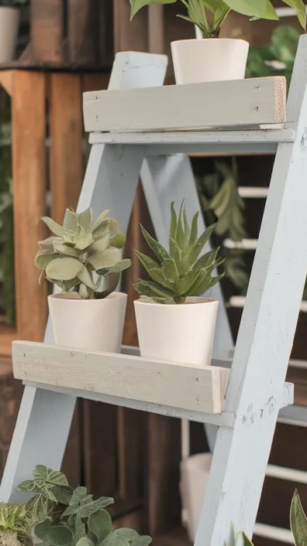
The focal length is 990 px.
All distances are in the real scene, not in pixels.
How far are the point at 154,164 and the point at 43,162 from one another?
352 mm

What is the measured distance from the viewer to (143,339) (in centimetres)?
125

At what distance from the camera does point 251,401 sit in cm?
118

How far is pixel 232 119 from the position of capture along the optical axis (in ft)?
3.95

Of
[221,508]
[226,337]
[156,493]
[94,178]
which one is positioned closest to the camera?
[221,508]

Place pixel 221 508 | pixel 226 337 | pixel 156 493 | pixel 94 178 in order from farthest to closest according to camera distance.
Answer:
pixel 156 493, pixel 226 337, pixel 94 178, pixel 221 508

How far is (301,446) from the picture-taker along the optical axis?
201cm

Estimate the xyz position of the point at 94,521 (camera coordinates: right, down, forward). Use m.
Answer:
(-0.07, 0.32, 1.25)

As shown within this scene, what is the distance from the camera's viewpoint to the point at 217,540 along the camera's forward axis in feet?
3.79

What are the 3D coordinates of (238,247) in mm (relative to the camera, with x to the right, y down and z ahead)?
(169, -50, 1978)

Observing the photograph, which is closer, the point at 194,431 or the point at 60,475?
the point at 60,475

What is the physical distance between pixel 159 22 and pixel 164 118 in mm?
807

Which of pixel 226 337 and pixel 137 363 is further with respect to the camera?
pixel 226 337

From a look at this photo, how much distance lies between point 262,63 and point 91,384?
0.77 meters

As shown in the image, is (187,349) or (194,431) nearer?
(187,349)

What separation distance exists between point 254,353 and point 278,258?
0.39ft

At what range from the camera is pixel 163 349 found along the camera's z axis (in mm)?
1225

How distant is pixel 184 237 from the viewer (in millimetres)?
1284

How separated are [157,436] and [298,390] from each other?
0.42 m

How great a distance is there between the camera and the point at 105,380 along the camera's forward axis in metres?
1.24

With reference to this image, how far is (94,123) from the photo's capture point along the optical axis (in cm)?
137

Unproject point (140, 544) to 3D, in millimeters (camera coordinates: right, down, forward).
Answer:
(-16, 342, 1245)

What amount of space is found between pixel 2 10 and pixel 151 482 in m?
1.02
